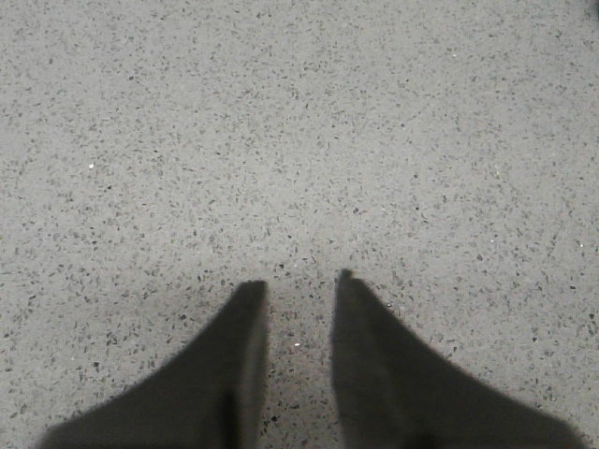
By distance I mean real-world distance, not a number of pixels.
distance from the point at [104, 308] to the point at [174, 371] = 16.3 cm
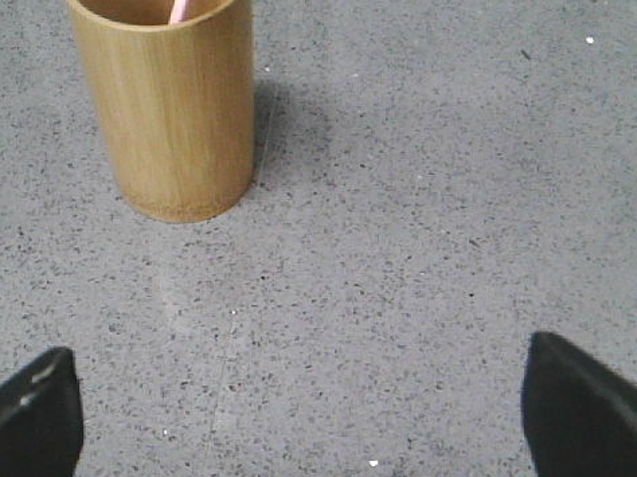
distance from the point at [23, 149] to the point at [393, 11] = 27.4 cm
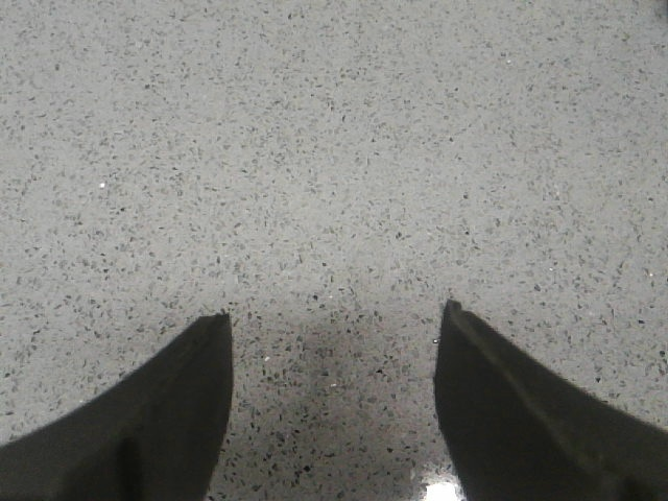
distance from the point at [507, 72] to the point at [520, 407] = 24.7 cm
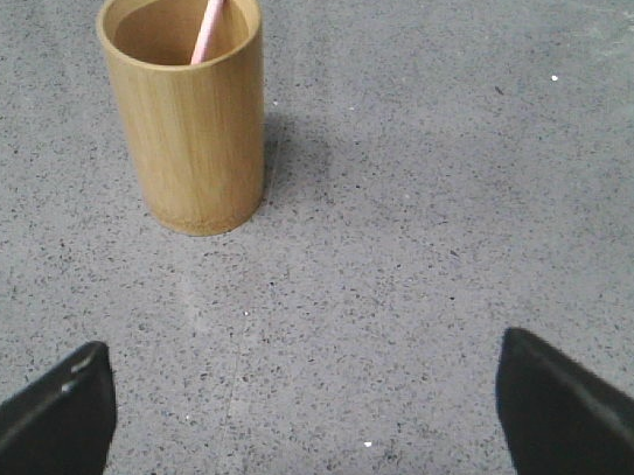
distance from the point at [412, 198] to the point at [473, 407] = 14.4 cm
